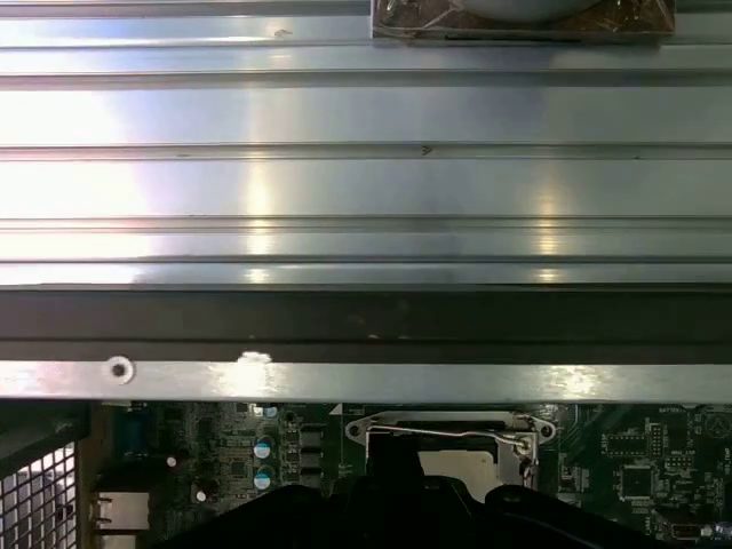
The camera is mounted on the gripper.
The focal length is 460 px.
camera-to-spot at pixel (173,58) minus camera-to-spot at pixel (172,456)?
0.033 m
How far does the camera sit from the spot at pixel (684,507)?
0.222 m
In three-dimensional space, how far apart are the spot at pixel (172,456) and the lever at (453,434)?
0.136 m
